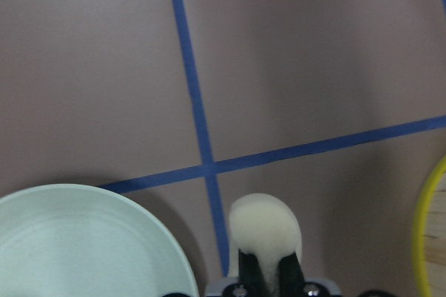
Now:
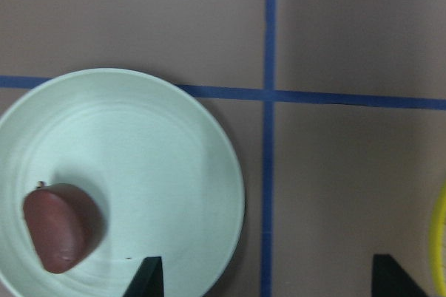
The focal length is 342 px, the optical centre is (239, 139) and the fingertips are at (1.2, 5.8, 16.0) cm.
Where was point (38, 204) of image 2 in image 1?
out of view
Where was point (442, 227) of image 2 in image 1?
[424, 264]
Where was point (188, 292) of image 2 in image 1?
out of view
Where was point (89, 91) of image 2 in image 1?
[19, 214]
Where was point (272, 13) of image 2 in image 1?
[196, 88]
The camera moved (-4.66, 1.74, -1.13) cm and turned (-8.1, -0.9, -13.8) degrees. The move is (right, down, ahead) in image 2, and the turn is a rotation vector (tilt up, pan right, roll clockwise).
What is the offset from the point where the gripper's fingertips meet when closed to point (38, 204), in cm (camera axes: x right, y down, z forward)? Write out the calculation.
In image 1: out of view, so can't triangulate
Estimated depth ≈ 24.0 cm
Right of the camera = (x − centre x) × depth ÷ focal length = (38 − 239) × 24.0 ÷ 342 = -14.1 cm
Down from the camera = (y − centre y) × depth ÷ focal length = (204 − 139) × 24.0 ÷ 342 = 4.6 cm
From the fingertips = (right, down, depth) − fingertips = (-14.1, 4.6, 24.0) − (1.2, 5.8, 16.0) = (-15.3, -1.2, 8.0) cm
If I closed now, would that point be between the fingertips? no
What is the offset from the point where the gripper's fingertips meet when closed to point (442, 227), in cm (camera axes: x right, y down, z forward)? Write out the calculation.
In image 1: (424, 264)
Lens distortion: small
Corrected for the turn = (424, 264) rotated by (8.1, 0.9, 13.8) degrees = (394, 251)
Shift in x = 394 − 442 = -48 px
Pixels from centre = 394 − 239 = 155 px
Depth = (focal length × move right − pixels from centre × move ahead) ÷ shift = (342 × (-4.66) − 155 × (-1.13)) ÷ (-48) = (-1593.72 − (-175.15)) ÷ (-48) = -1418.57 ÷ (-48) = 29.6 cm
Right of the camera = (x − centre x) × depth ÷ focal length = (442 − 239) × 29.6 ÷ 342 = 17.6 cm
Down from the camera = (y − centre y) × depth ÷ focal length = (227 − 139) × 29.6 ÷ 342 = 7.6 cm
From the fingertips = (right, down, depth) − fingertips = (17.6, 7.6, 29.6) − (1.2, 5.8, 16.0) = (16.4, 1.8, 13.6) cm
If I closed now, would that point be between the fingertips? no
